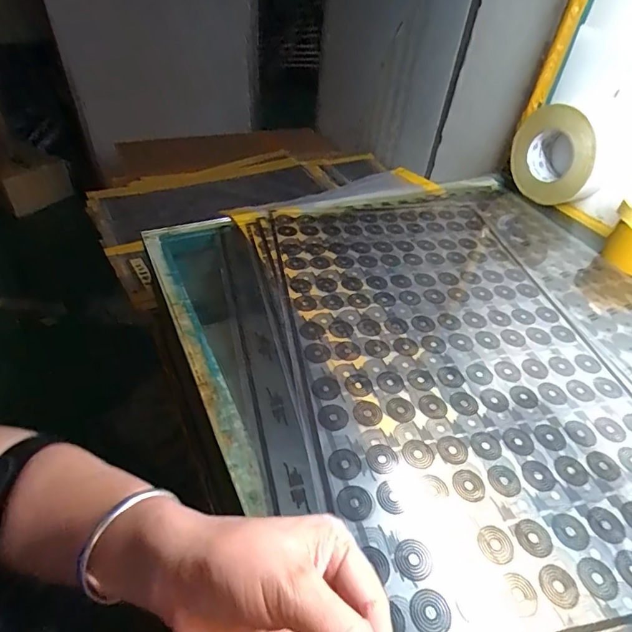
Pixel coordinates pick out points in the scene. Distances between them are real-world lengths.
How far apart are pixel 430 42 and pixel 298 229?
85.7cm

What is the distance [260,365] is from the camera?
401 mm

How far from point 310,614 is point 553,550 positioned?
0.694ft

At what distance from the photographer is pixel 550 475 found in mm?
336

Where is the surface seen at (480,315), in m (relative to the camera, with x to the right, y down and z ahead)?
(0.183, -0.001, 0.478)

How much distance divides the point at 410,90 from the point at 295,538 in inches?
48.64

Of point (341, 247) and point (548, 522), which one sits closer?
point (548, 522)

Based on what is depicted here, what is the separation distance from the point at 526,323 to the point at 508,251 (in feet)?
0.467

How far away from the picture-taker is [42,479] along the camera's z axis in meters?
0.253

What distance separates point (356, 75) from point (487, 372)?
1147 millimetres

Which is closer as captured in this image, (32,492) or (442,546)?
(32,492)

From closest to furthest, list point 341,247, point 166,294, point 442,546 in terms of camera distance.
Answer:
point 442,546 < point 166,294 < point 341,247

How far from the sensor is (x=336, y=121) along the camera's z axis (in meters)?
1.387

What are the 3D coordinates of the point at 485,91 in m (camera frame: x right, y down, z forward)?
(0.373, -0.494, 0.945)

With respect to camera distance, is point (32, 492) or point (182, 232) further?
point (182, 232)

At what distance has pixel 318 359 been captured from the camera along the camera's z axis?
406 mm

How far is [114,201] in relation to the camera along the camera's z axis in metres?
1.039

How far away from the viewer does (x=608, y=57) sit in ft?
2.075

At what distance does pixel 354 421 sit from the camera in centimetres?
35.9

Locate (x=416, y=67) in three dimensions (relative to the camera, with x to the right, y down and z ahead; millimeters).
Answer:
(267, -665, 1148)

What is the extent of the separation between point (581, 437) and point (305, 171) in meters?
1.051

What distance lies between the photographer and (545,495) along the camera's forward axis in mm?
324

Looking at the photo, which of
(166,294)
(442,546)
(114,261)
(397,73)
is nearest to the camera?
(442,546)
